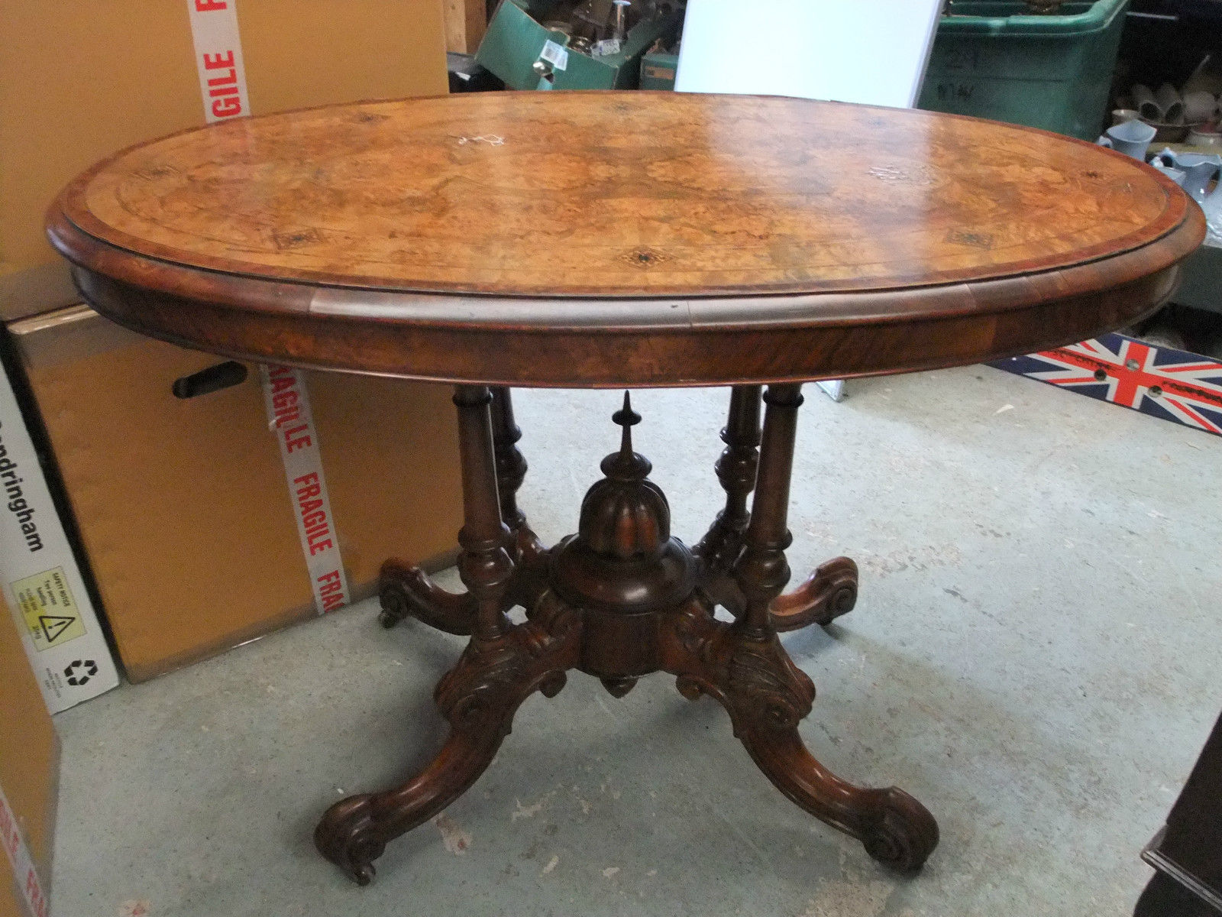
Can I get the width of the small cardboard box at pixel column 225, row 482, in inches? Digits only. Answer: 23.6
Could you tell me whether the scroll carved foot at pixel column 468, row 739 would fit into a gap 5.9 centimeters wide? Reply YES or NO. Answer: NO
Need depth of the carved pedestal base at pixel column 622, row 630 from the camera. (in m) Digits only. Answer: 1.705
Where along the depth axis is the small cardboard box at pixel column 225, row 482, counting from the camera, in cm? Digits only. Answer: 188.9
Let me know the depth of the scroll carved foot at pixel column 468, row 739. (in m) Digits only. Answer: 1.662
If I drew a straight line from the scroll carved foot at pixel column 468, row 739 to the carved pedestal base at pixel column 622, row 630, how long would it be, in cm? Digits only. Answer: 24.2
